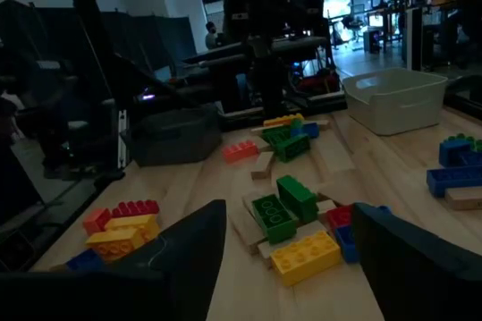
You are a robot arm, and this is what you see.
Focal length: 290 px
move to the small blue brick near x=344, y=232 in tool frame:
Right by 71 mm; down by 116 mm; forward by 158 mm.
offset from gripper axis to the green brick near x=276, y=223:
Right by 2 mm; down by 113 mm.
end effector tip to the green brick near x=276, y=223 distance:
205 mm.
